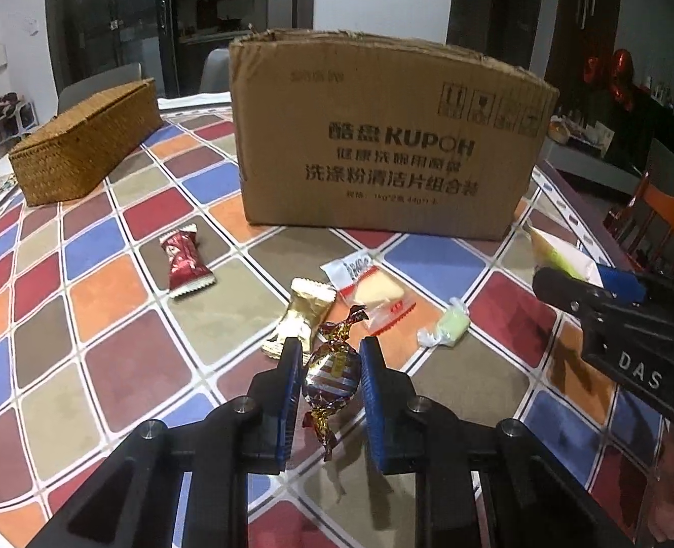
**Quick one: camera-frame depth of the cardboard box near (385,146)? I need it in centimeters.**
19.8

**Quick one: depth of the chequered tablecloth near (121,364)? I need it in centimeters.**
16.0

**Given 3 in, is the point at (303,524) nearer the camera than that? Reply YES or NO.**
NO

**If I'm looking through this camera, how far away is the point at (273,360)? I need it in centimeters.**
17.5

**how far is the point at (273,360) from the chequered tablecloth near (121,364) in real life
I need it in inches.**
4.0

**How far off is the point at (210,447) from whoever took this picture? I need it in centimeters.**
5.8

